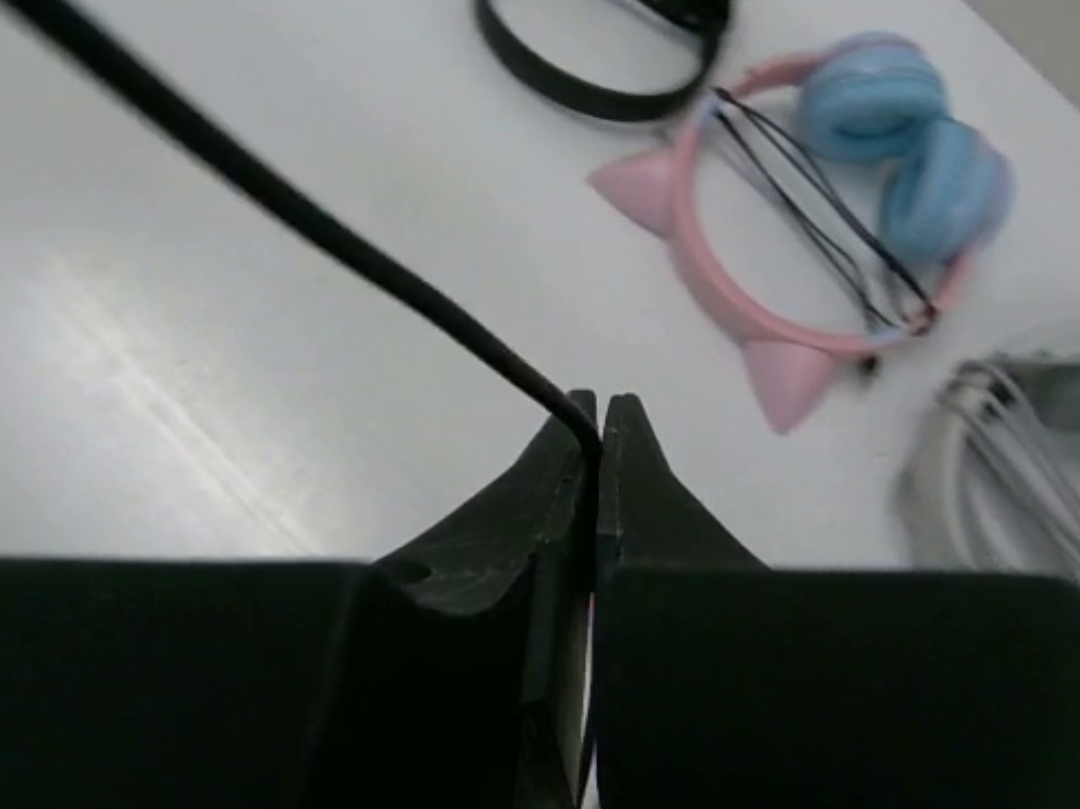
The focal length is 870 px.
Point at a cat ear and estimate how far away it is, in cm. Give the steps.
Pixel: (639, 185)
Opposite edges: (602, 192), (670, 192)
Size in the image = 670 - 602 = 68 px
Physical size ≈ 3.7 cm
Depth = focal length · physical size / size in the image = 870 · 3.7 / 68 = 47.3 cm
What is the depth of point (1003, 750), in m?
0.03
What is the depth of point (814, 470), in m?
0.44
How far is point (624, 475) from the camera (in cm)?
10.3
